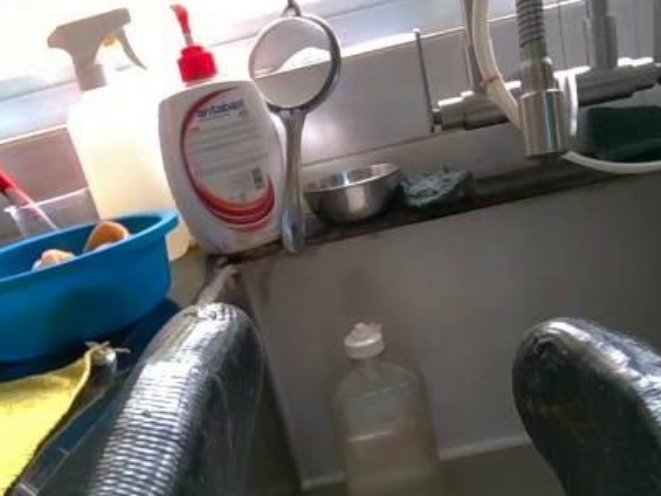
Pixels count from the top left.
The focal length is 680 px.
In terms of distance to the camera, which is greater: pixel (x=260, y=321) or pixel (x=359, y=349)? pixel (x=260, y=321)
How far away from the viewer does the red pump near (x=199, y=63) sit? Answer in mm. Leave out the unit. 529
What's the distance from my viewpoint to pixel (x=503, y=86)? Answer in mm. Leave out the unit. 507
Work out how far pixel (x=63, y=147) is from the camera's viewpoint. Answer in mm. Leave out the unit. 572
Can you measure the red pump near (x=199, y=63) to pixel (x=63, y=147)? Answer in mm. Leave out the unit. 143
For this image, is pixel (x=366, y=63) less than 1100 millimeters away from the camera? yep
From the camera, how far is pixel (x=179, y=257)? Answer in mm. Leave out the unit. 565
